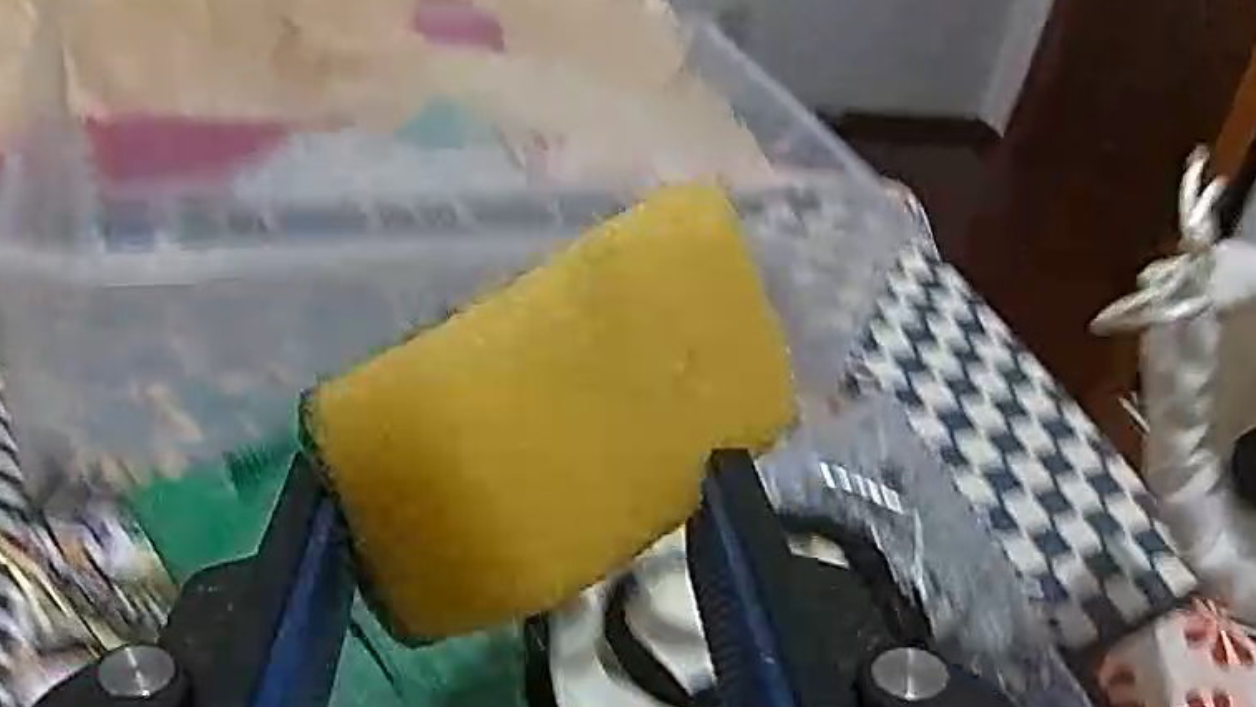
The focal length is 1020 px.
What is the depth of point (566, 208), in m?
0.398
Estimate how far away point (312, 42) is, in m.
0.363
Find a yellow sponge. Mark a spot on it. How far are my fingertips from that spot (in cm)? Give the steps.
Where the fingertips would meet: at (526, 488), depth ≈ 13.1 cm
Yellow sponge: at (503, 457), depth ≈ 10.5 cm
Ahead = object depth - fingertip depth = 10.5 - 13.1 = -2.6 cm
Right of the fingertips ≈ -0.2 cm
Down from the fingertips ≈ -1.0 cm
Distance = √(ahead² + right² + down²) = √((-2.6)² + (-0.2)² + (-1.0)²) = 2.8 cm
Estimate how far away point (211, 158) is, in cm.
37.0
